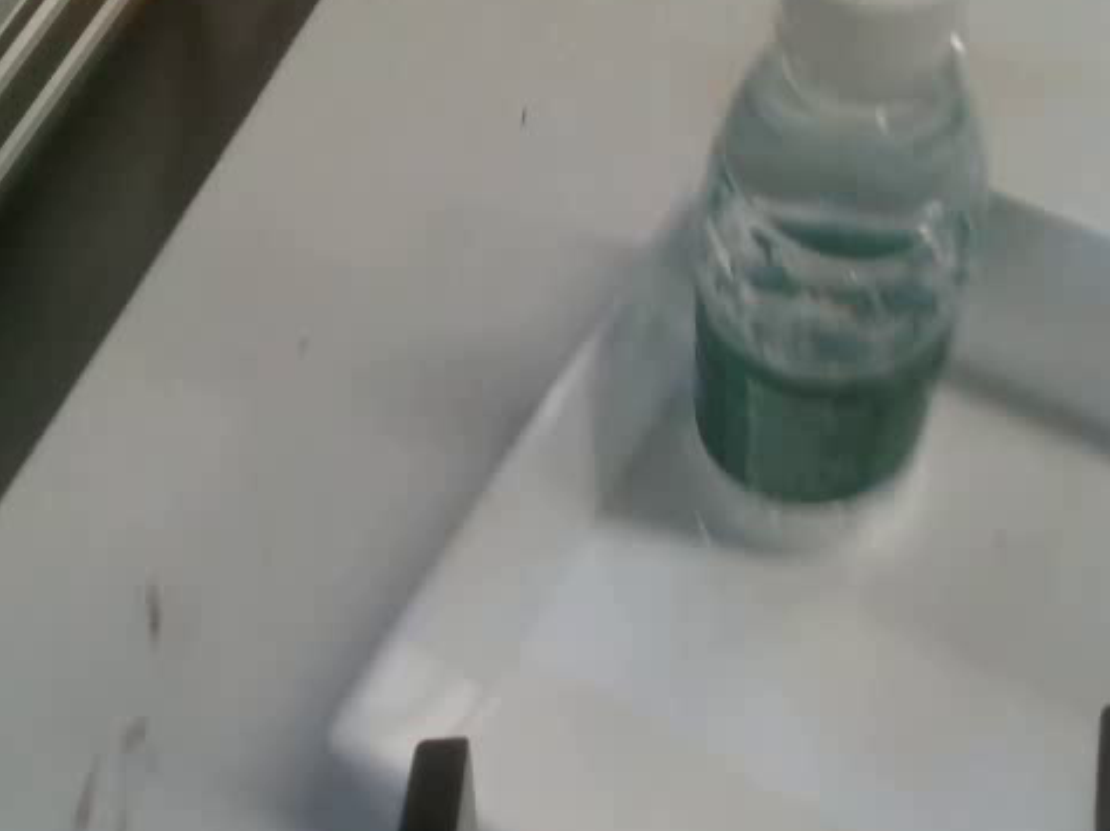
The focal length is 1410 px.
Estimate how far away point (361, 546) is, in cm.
41.1
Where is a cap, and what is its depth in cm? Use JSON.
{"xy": [865, 31], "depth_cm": 24.2}
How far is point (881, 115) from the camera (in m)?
0.26
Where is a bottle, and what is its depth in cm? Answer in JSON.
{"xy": [839, 214], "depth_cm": 27.6}
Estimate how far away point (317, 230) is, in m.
0.46
